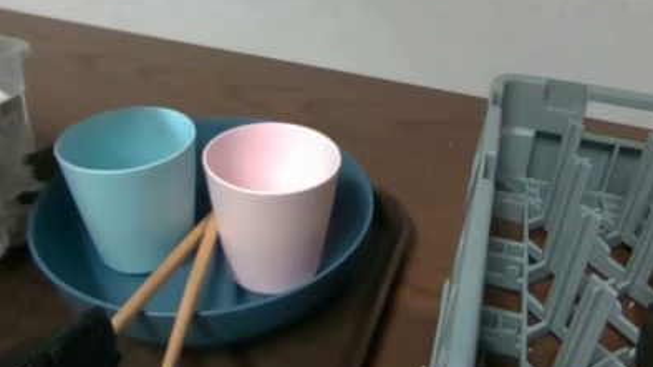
Q1. Check whether the distance from the camera to the spot at pixel x=62, y=140 exceeds 20 cm.
A1. Yes.

Q2. Need depth of the spot at pixel x=158, y=334 from the camera.
A2. In this image, the depth of the spot at pixel x=158, y=334 is roughly 27.6 cm.

Q3. what is distance between the spot at pixel x=158, y=334 and the spot at pixel x=62, y=140
A3. The distance of the spot at pixel x=158, y=334 from the spot at pixel x=62, y=140 is about 12.0 cm.

Q4. Let me check the distance from the spot at pixel x=590, y=299 to the spot at pixel x=126, y=75.
A4. The Euclidean distance from the spot at pixel x=590, y=299 to the spot at pixel x=126, y=75 measures 53.1 cm.

Q5. From this vantage point, how far off is the spot at pixel x=590, y=299?
A5. The spot at pixel x=590, y=299 is at a depth of 22.2 cm.

Q6. Between the spot at pixel x=562, y=88 and the spot at pixel x=72, y=140, what's the distance?
A6. In the real scene, the spot at pixel x=562, y=88 and the spot at pixel x=72, y=140 are separated by 32.1 cm, point to point.

